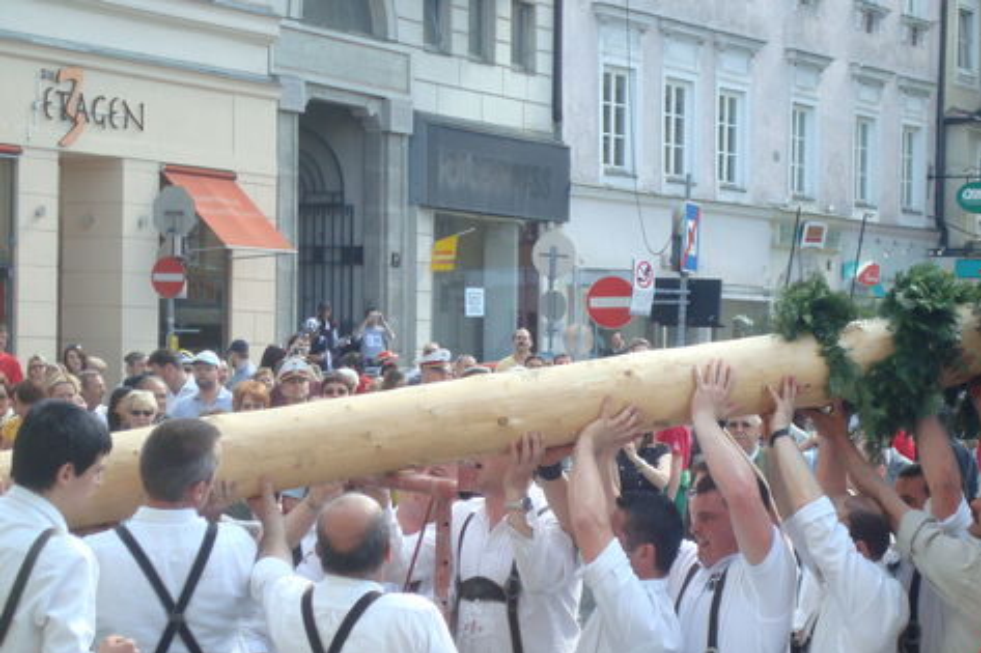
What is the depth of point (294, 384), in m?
11.84
